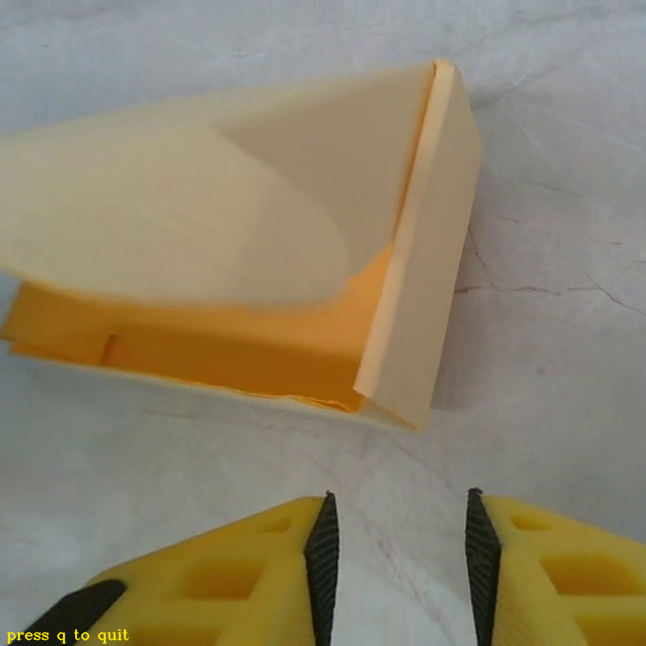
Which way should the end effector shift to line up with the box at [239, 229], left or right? Looks like left.
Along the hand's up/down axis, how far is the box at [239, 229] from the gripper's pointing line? Estimate: 4.4 cm up.
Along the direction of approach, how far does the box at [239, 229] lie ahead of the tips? 3.1 cm from the fingertips.
